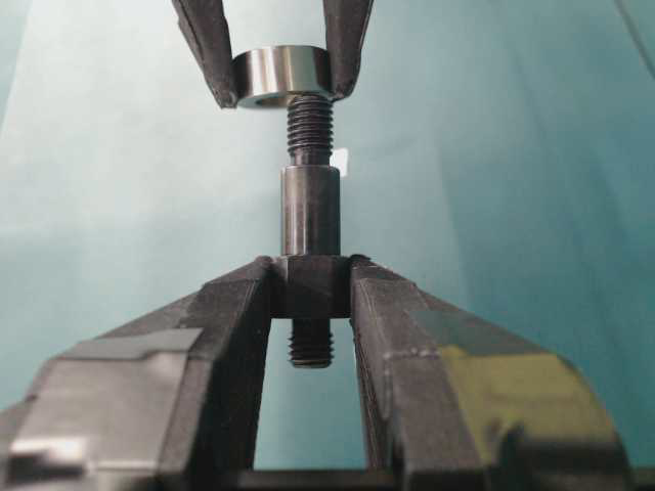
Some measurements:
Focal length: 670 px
Operator: Work out which of the spot at pixel (114, 340) and the shaft is closer to the camera.
Robot: spot at pixel (114, 340)
Operator: 50 cm — is the spot at pixel (156, 88) closer than that to the camera? (Y/N)
Robot: Y
Operator: How far away from the viewer does the spot at pixel (95, 30) sit (centimetres)? Number only.
Robot: 38.4
